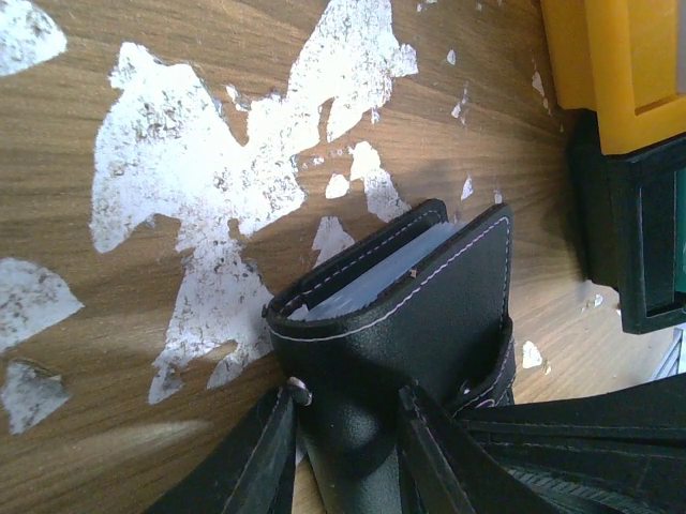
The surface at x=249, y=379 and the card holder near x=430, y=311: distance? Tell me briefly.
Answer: ~4.3 cm
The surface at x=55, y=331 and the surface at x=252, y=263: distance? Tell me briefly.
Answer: ~3.6 cm
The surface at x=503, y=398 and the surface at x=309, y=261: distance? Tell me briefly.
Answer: ~7.5 cm
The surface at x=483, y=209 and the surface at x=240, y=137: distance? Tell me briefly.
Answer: ~10.2 cm
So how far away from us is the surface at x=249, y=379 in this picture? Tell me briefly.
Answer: The surface at x=249, y=379 sits about 9.0 cm away.
